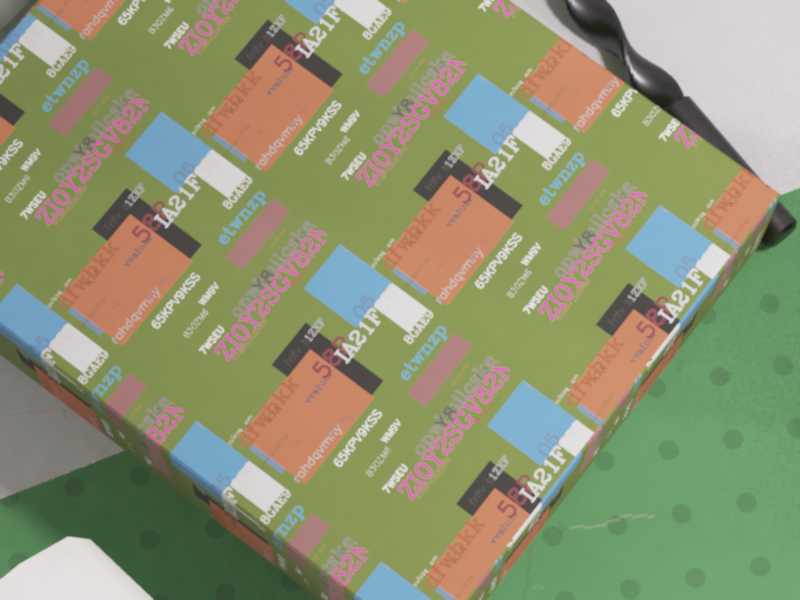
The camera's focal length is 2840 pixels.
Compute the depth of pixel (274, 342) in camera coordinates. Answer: about 0.816 m
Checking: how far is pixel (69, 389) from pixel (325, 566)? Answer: about 0.096 m
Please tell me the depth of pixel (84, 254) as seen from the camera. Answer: about 0.822 m
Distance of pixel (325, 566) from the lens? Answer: about 0.798 m
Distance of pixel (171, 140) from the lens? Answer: about 0.832 m
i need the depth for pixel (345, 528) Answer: about 0.801 m
